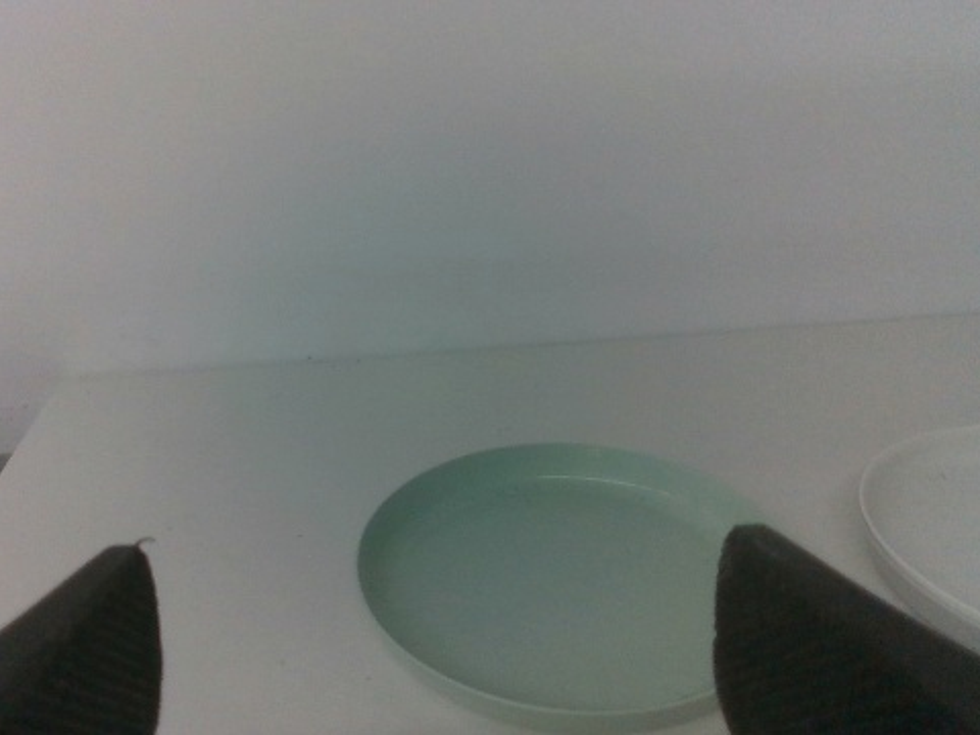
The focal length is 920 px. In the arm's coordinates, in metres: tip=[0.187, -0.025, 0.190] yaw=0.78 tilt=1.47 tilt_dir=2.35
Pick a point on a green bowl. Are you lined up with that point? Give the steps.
Green bowl: pixel (560, 582)
Going straight down, the gripper lands: below the picture
Error right in the picture ≈ 0.062 m
Error up in the picture ≈ 0.234 m
Picture right, in the arm's axes = (cos(yaw), sin(yaw)) = (cos(0.78), sin(0.78)) = (0.711, 0.703)
Picture up, in the arm's axes = (-sin(yaw), cos(yaw)) = (-0.703, 0.711)
Move = error right × picture right + error up × picture up = 0.062 × (0.711, 0.703) + 0.234 × (-0.703, 0.711) = (-0.120, 0.210) m
Target = tip + move = (0.187, -0.025) + (-0.120, 0.210) = (0.067, 0.185) m
Distance to move = √((-0.120)² + 0.210²) = 0.242 m
Lined up (within 0.02 m)? 0.242 ≥ 0.02, so no
